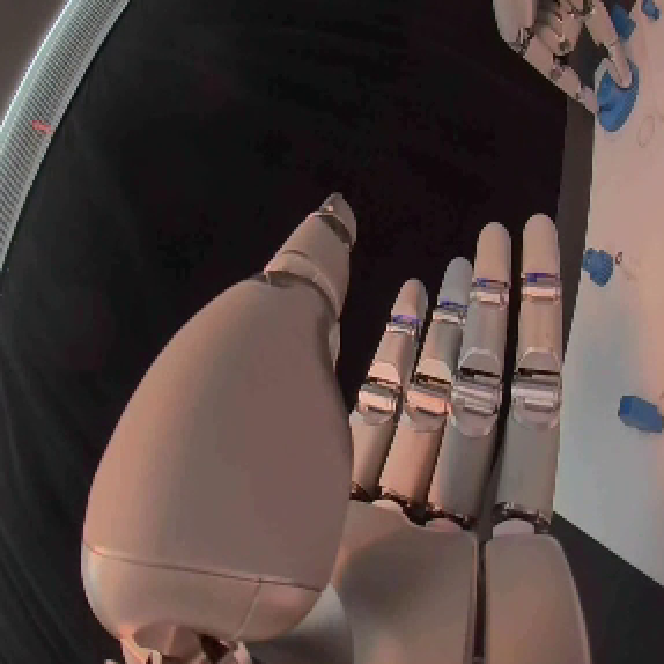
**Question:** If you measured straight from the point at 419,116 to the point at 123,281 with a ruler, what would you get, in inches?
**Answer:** 28.9 inches

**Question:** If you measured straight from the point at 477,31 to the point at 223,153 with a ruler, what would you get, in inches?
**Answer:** 26.5 inches

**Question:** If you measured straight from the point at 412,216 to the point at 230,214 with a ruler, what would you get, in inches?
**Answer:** 14.6 inches

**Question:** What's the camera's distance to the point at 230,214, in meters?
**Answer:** 0.615 meters

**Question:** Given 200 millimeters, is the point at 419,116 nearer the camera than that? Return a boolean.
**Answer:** False

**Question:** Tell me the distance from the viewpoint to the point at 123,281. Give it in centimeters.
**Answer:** 63.2 centimeters

